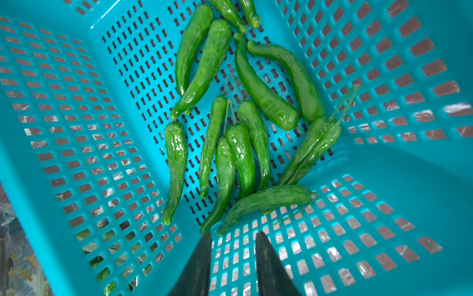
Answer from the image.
Report fingertip-to-pepper seen at (276, 109) range. Use inches. A rough figure will do. -> Approximately 4 inches.
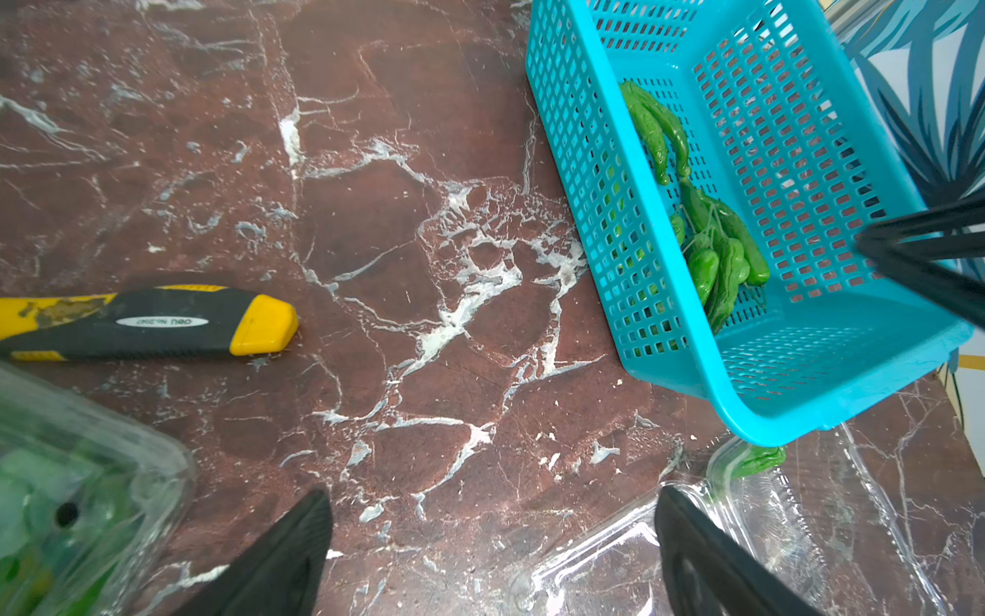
Report fingertip-to-teal basket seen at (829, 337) range. Use inches. A rough figure will do. -> Approximately 12 inches.
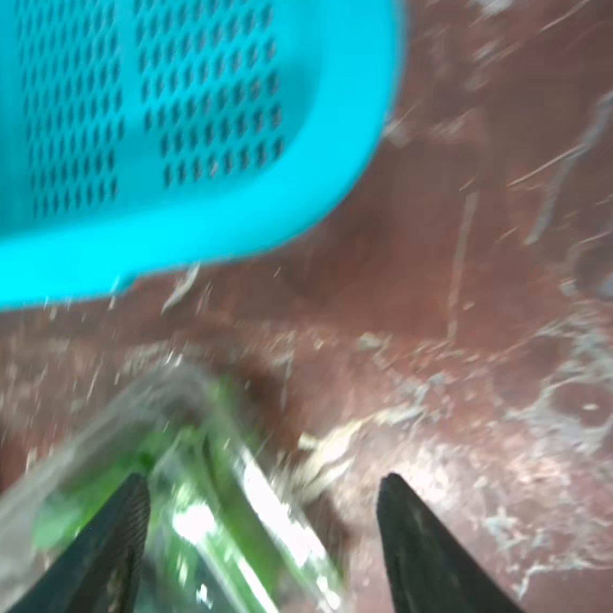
Report fingertip-to-teal basket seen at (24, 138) range. Use inches. A rough figure will do. -> Approximately 10 inches.
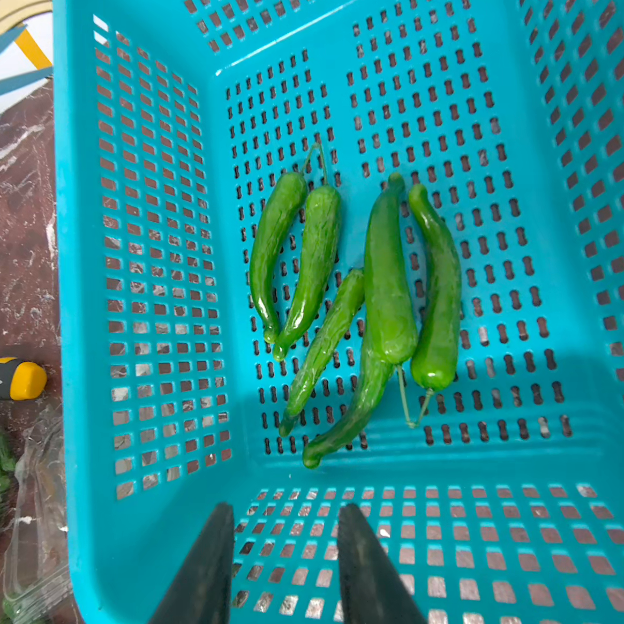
Report fingertip-to-pepper seen at (347, 304) range. Use inches. A rough figure will do. -> Approximately 5 inches.
